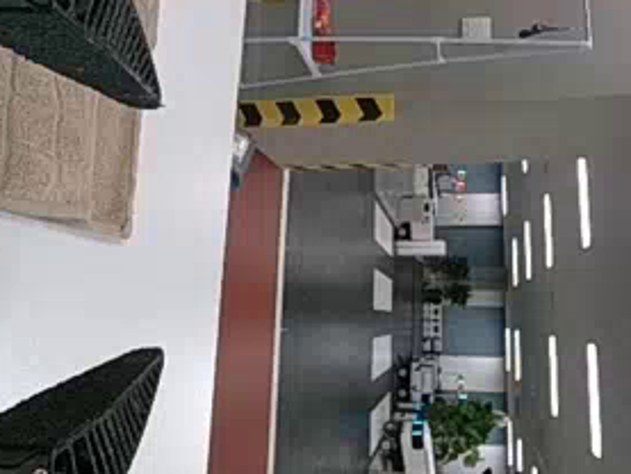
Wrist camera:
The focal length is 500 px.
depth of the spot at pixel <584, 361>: 602.4 centimeters.
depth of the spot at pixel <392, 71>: 212.5 centimeters.
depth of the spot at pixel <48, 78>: 31.3 centimeters.
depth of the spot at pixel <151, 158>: 43.6 centimeters.
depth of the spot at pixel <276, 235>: 317.7 centimeters.
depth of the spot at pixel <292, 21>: 234.6 centimeters.
